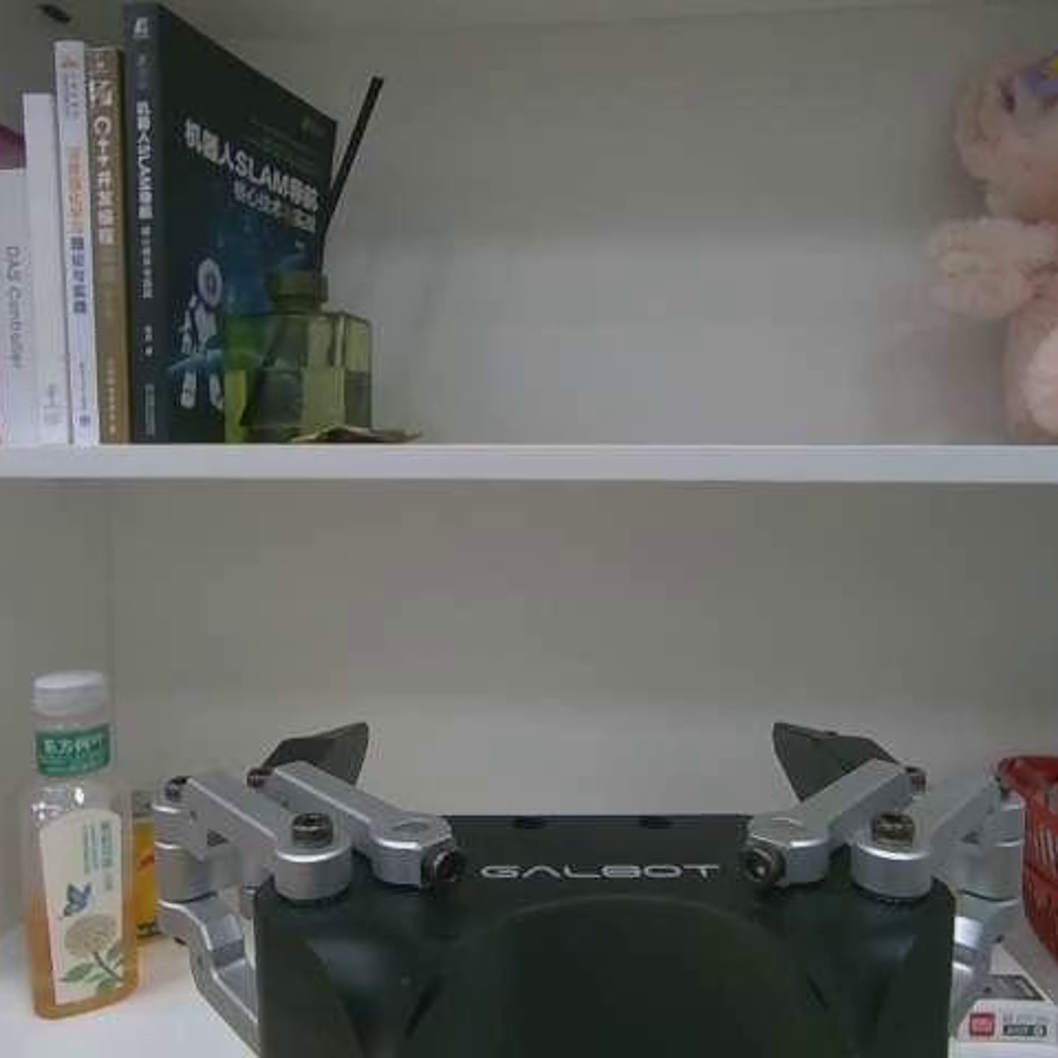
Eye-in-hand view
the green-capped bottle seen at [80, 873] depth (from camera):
51.9 centimeters
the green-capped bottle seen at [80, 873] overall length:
20.9 centimeters
